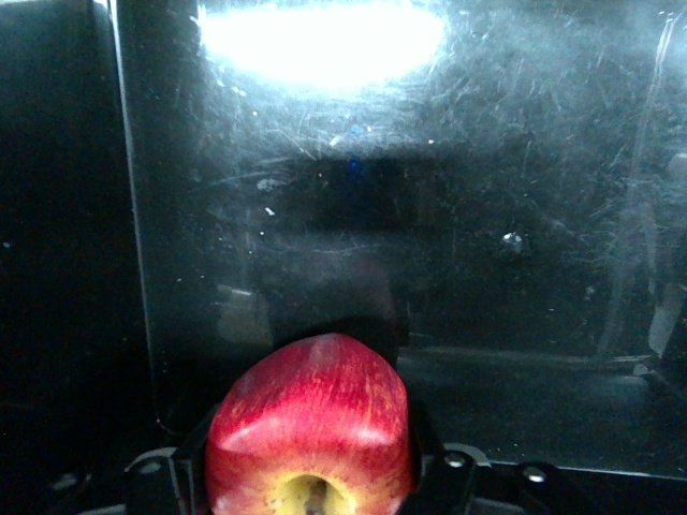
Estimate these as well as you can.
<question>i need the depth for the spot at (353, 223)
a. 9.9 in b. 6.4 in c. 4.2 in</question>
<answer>b.</answer>
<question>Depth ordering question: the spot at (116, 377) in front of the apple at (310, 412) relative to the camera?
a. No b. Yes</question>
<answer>a.</answer>
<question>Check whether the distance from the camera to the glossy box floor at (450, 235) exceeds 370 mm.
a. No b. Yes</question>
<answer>a.</answer>
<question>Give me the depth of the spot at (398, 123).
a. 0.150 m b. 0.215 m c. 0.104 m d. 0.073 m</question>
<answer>a.</answer>
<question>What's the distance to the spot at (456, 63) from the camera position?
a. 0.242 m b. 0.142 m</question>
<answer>b.</answer>
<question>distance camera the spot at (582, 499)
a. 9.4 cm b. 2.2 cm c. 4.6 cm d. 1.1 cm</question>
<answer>a.</answer>
